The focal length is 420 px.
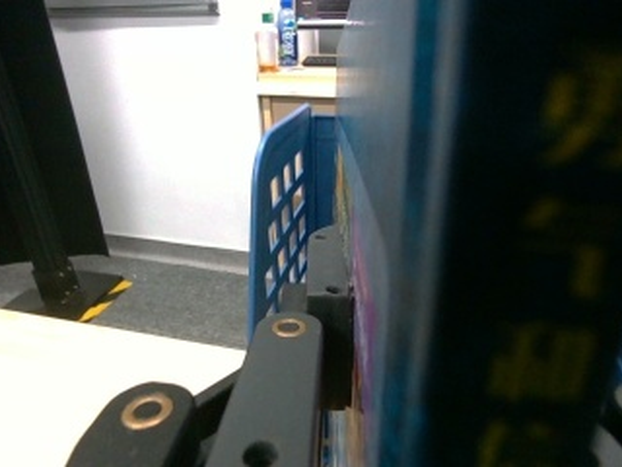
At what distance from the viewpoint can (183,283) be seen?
1618 millimetres

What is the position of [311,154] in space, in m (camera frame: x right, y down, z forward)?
(0.001, -0.045, 0.243)

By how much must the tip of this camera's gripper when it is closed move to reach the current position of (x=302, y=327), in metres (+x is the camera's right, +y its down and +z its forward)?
(-0.014, 0.011, -0.033)

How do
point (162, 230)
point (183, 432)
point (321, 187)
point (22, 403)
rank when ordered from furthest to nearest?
point (162, 230) > point (22, 403) > point (321, 187) > point (183, 432)

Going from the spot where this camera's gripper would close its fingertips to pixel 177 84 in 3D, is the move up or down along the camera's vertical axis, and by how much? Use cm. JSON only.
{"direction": "up", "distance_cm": 49.9}

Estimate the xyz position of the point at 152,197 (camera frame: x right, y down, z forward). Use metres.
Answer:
(-0.612, -0.139, 1.653)

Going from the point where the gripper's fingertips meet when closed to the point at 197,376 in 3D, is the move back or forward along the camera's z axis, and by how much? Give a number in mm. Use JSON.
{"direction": "forward", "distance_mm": 308}

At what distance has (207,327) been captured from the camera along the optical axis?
4.545 ft

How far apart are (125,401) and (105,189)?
181.5 centimetres

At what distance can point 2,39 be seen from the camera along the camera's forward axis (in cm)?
118.8

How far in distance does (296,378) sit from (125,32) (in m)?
1.582

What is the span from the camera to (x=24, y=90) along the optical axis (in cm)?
125.7

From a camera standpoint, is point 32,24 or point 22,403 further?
point 32,24

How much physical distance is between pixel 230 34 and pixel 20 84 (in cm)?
62.6

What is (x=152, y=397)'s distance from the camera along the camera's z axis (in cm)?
6.5

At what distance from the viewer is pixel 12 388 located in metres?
0.415

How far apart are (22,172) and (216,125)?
1.996 feet

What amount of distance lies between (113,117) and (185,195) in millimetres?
366

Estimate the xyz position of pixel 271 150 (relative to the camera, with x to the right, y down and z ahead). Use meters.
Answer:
(-0.016, -0.034, 0.174)

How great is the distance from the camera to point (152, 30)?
1346mm

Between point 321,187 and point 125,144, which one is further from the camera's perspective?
point 125,144

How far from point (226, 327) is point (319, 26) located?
3.746 feet

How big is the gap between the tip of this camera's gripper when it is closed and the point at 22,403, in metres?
0.428

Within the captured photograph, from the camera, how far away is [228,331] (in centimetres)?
136.2

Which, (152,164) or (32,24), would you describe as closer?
(32,24)

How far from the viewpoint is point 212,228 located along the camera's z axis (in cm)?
165.4

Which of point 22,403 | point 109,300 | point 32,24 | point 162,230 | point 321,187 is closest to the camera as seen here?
point 321,187
